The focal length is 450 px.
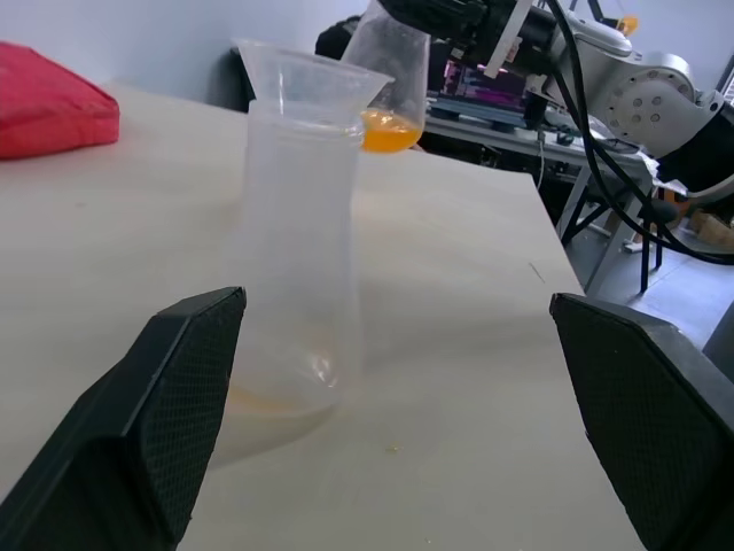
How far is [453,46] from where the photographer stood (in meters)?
0.300

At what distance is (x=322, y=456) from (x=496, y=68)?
0.261 meters

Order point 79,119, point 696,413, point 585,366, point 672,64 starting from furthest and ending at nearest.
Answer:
point 79,119, point 672,64, point 585,366, point 696,413

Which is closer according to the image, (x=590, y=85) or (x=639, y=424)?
(x=639, y=424)

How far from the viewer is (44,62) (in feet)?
1.742

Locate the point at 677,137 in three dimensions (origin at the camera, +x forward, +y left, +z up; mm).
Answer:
(293, -204, 92)

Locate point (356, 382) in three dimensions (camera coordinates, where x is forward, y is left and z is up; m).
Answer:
(0.238, 0.005, -0.055)

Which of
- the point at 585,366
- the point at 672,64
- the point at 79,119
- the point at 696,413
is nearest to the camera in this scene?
the point at 696,413

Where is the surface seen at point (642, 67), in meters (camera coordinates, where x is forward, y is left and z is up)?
(0.282, -0.175, 0.133)

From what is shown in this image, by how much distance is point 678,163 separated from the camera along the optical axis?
0.303 meters

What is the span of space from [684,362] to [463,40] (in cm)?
28.2

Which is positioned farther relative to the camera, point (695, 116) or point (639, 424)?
point (695, 116)

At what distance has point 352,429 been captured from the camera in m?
0.210

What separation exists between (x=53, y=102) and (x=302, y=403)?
0.433m

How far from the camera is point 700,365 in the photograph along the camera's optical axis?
0.065 meters

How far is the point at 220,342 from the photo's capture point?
86mm

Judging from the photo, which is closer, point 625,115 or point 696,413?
point 696,413

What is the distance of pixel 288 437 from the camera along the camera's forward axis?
198 millimetres

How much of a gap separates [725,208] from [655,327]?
1.005ft

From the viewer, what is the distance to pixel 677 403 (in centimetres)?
6.3

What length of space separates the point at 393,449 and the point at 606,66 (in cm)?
27.0

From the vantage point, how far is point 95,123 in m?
0.496
